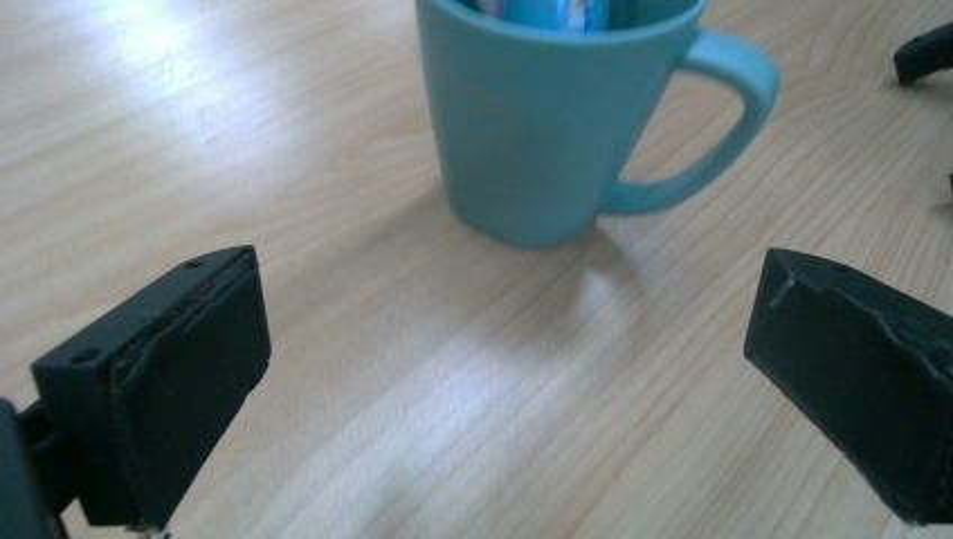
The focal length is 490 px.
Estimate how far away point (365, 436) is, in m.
0.165
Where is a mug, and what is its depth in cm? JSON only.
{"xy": [563, 124], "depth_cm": 14.6}
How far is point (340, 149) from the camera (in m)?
0.238
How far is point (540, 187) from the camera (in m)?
0.173
